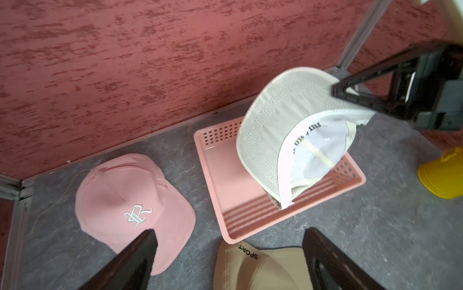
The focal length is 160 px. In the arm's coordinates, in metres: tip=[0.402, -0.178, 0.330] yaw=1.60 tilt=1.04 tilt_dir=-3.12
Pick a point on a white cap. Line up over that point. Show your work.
White cap: pixel (288, 140)
Where the gripper would land: (227, 249)
Gap right in the picture ≈ 0.093 m
Gap up in the picture ≈ 0.133 m
Picture right, in the arm's axes = (cos(yaw), sin(yaw)) = (cos(1.60), sin(1.60)) = (-0.029, 1.000)
Picture up, in the arm's axes = (-sin(yaw), cos(yaw)) = (-1.000, -0.029)
Move = gap right × picture right + gap up × picture up = 0.093 × (-0.029, 1.000) + 0.133 × (-1.000, -0.029) = (-0.136, 0.089) m
New position = tip + move = (0.402, -0.178) + (-0.136, 0.089) = (0.266, -0.089) m
Distance to move = √((-0.136)² + 0.089²) = 0.163 m
Lined up before moving (within 0.02 m)? 0.163 ≥ 0.02, so no
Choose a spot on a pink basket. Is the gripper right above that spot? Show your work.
Pink basket: pixel (233, 238)
Where the gripper would land: (227, 249)
Gap right in the picture ≈ 0.009 m
Gap up in the picture ≈ 0.017 m
Picture right, in the arm's axes = (cos(yaw), sin(yaw)) = (cos(1.60), sin(1.60)) = (-0.029, 1.000)
Picture up, in the arm's axes = (-sin(yaw), cos(yaw)) = (-1.000, -0.029)
Move = gap right × picture right + gap up × picture up = 0.009 × (-0.029, 1.000) + 0.017 × (-1.000, -0.029) = (-0.017, 0.009) m
New position = tip + move = (0.402, -0.178) + (-0.017, 0.009) = (0.385, -0.169) m
Distance to move = √((-0.017)² + 0.009²) = 0.019 m
Lined up (within 0.02 m)? 0.019 < 0.02, so yes
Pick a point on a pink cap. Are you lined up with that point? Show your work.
Pink cap: pixel (130, 196)
Where the gripper would land: (227, 249)
Gap right in the picture ≈ -0.196 m
Gap up in the picture ≈ 0.084 m
Picture right, in the arm's axes = (cos(yaw), sin(yaw)) = (cos(1.60), sin(1.60)) = (-0.029, 1.000)
Picture up, in the arm's axes = (-sin(yaw), cos(yaw)) = (-1.000, -0.029)
Move = gap right × picture right + gap up × picture up = -0.196 × (-0.029, 1.000) + 0.084 × (-1.000, -0.029) = (-0.078, -0.198) m
New position = tip + move = (0.402, -0.178) + (-0.078, -0.198) = (0.324, -0.376) m
Distance to move = √((-0.078)² + (-0.198)²) = 0.213 m
Lined up (within 0.02 m)? 0.213 ≥ 0.02, so no
